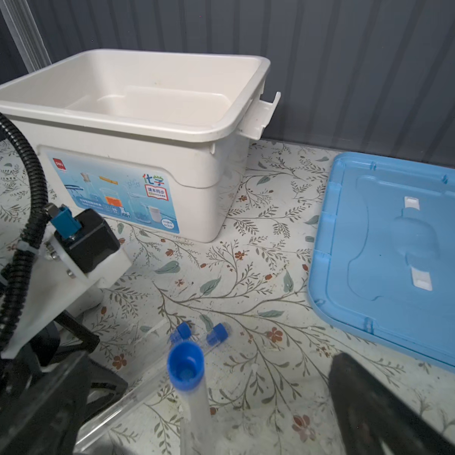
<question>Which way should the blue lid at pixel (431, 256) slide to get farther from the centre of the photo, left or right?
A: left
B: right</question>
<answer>B</answer>
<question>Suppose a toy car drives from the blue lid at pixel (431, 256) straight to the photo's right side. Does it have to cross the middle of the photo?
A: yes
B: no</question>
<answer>B</answer>
